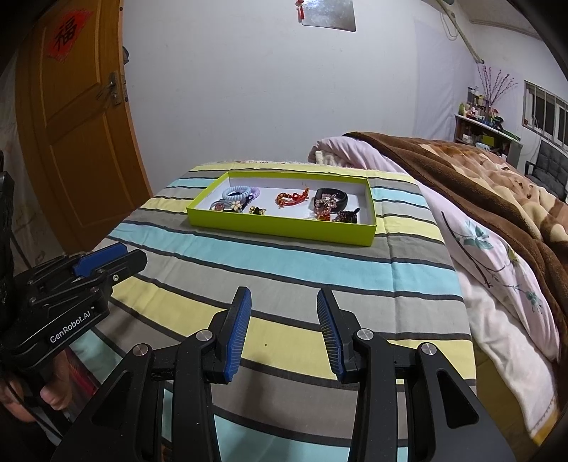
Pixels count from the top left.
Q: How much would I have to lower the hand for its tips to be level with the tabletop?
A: 0.078 metres
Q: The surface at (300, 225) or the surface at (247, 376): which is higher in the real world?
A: the surface at (300, 225)
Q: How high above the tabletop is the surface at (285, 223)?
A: 0.024 metres
